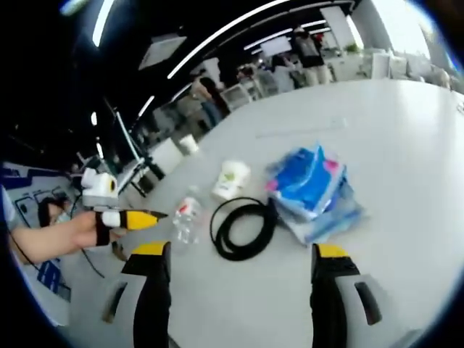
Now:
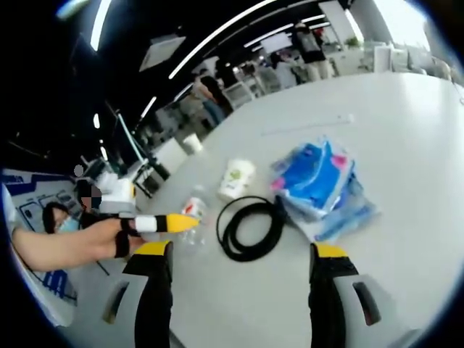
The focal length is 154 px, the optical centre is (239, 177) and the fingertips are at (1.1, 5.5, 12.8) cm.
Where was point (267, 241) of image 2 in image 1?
[259, 241]
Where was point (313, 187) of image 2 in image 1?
[305, 190]
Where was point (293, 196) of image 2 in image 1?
[284, 197]
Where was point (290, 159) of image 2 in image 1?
[283, 162]
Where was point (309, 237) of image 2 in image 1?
[299, 238]
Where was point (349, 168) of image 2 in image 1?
[341, 172]
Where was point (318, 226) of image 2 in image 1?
[308, 227]
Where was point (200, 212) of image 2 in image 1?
[194, 212]
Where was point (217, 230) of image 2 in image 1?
[210, 229]
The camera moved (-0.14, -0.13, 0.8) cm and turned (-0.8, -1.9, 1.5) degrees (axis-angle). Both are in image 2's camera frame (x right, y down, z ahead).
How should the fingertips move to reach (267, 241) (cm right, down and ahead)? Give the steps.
In image 1: (259, 241)
Lens distortion: small
Corrected for the turn = (259, 241) rotated by (0.8, 1.9, -1.5) degrees = (266, 238)
Parallax in y = 238 − 241 = -3 px, too small to triangulate
Depth by eye ≈ 20.7 cm
Right of the camera ≈ 4.1 cm
Down from the camera ≈ 9.4 cm
From the fingertips = (right, down, depth) − fingertips = (4.1, 9.4, 20.7) − (1.1, 5.5, 12.8) = (3.0, 3.9, 7.9) cm
Is that point where the fingertips would close? no
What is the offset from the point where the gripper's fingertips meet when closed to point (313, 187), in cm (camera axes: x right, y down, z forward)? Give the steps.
In image 1: (305, 190)
Lens distortion: small
Corrected for the turn = (305, 190) rotated by (0.8, 1.9, -1.5) degrees = (311, 186)
Parallax in x = 311 − 313 = -2 px, too small to triangulate
Depth by eye ≈ 20.5 cm
Right of the camera ≈ 10.7 cm
Down from the camera ≈ 1.5 cm
From the fingertips = (right, down, depth) − fingertips = (10.7, 1.5, 20.5) − (1.1, 5.5, 12.8) = (9.6, -4.0, 7.7) cm
Is that point where the fingertips would close? no
